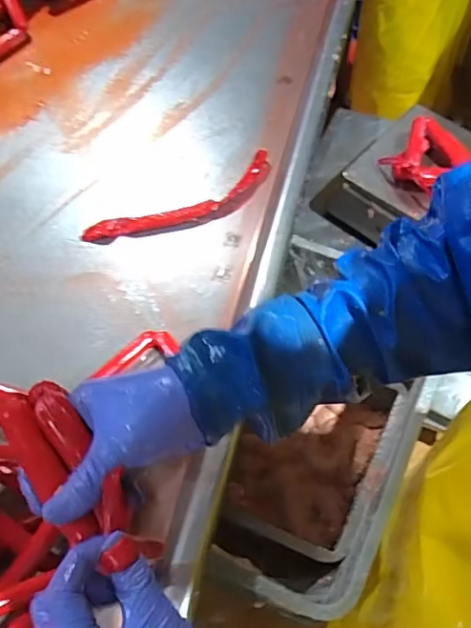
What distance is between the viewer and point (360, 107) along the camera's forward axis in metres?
1.700

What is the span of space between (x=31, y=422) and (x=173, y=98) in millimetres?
760

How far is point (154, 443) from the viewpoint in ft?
1.134

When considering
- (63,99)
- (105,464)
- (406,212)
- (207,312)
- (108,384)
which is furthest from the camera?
(63,99)

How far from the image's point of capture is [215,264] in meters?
0.797

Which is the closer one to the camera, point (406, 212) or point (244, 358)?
point (244, 358)

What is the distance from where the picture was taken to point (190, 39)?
106.6cm

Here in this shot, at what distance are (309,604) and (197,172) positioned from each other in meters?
0.646

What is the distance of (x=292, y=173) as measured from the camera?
2.679 ft

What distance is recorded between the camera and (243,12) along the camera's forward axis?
3.575ft

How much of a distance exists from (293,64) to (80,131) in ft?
1.266

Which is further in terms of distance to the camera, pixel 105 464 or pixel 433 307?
pixel 433 307

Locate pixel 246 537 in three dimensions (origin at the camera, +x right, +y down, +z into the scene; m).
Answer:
(0.019, 0.344, 0.786)

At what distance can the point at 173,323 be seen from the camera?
0.729 meters

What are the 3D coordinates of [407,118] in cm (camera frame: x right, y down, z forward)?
(30.5, -33.2, 97.2)

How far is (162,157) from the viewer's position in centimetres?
91.8

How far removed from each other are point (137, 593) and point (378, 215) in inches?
29.58

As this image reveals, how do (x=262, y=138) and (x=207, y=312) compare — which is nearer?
(x=207, y=312)

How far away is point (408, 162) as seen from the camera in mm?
865

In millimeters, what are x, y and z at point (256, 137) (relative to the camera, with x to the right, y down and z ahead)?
(39, -275, 908)

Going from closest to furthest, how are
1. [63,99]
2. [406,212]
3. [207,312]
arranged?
[207,312], [406,212], [63,99]

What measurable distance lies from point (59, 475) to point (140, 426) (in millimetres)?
66

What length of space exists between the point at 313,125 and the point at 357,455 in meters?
0.545
